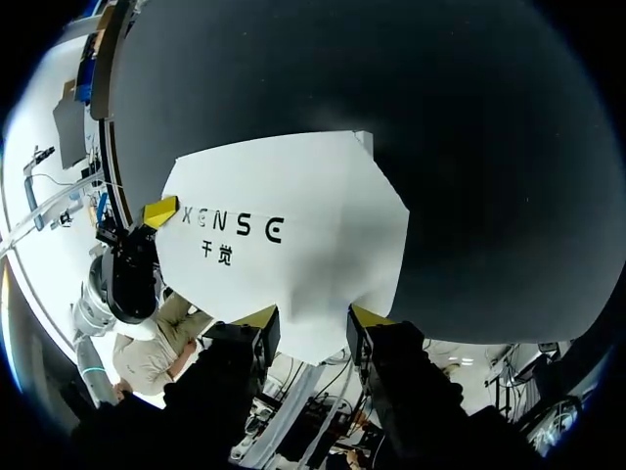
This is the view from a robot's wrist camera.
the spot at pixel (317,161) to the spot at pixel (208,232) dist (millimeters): 106
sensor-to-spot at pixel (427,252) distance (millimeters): 148
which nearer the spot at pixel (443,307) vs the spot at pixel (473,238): spot at pixel (473,238)
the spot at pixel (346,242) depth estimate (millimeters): 108
